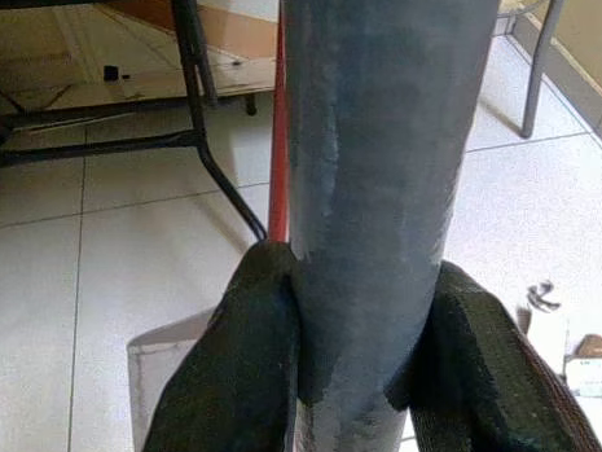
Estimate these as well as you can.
Need depth of pixel <517, 220> from the camera. Answer in a sentence.
The distance from the camera to pixel <517, 220> is 39.2 inches.
State how much farther from the camera pixel <532, 115> is than pixel <100, 284>. Answer in a sentence.
The depth gap between pixel <100, 284> and the farther pixel <532, 115> is 7.5 inches.
Distance of pixel <48, 271> relative to pixel <100, 284>? Answer in a sentence.
The 3D distance between pixel <100, 284> and pixel <48, 271> comes to 4.1 inches.
Depth to pixel <53, 442>, please. Answer in a sentence.
In this image, the depth of pixel <53, 442> is roughly 29.4 inches.
How far does the camera sit from pixel <431, 266>? Answer in a sentence.
The distance from the camera to pixel <431, 266> comes out to 2.6 inches.
Can you tell how far pixel <354, 378> is from the camera? Answer in a sentence.
By my estimate, pixel <354, 378> is 3.0 inches from the camera.
